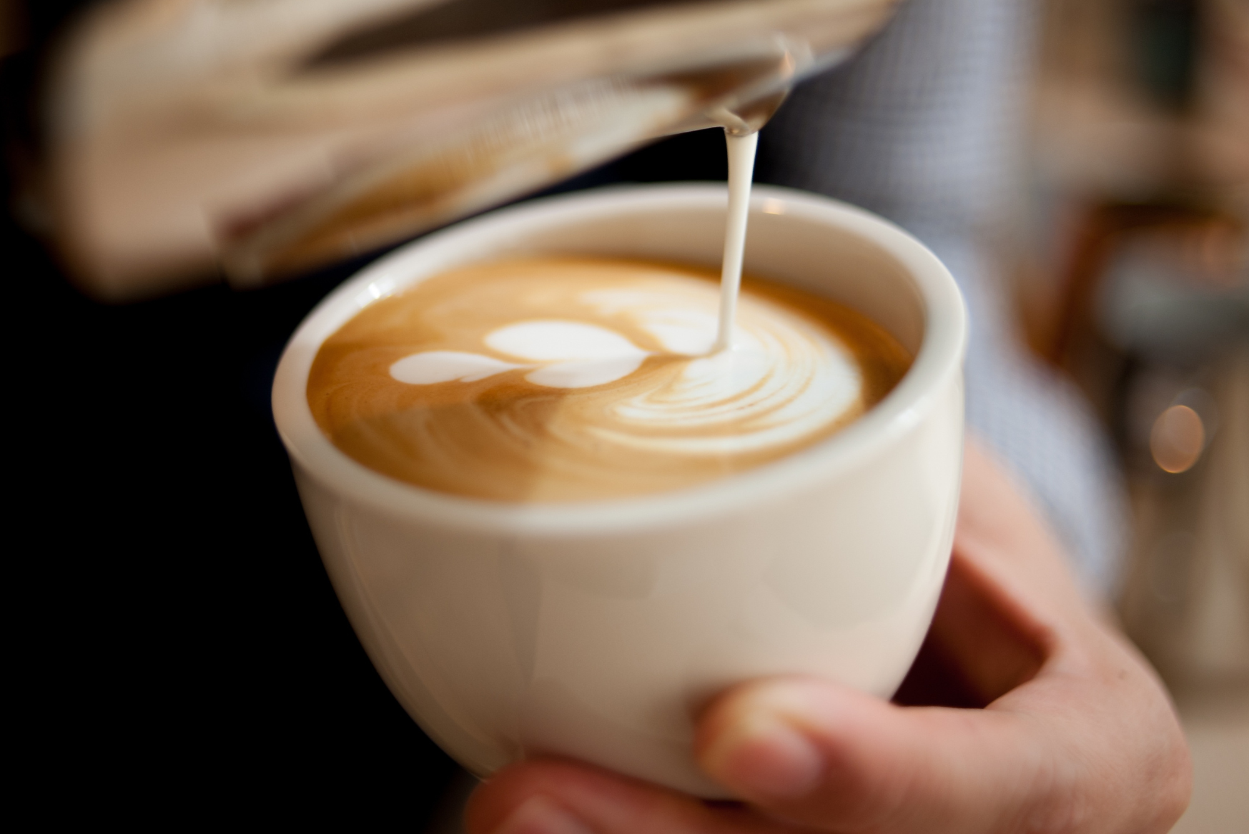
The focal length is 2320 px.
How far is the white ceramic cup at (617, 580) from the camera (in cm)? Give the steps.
Endpoints: (272, 415), (961, 415)
True size ~ 9.6 cm
Size in pixels = 961 - 272 = 689 px
Distance = focal length * true size / size in pixels = 2320 * 9.6 / 689 = 32.3 cm
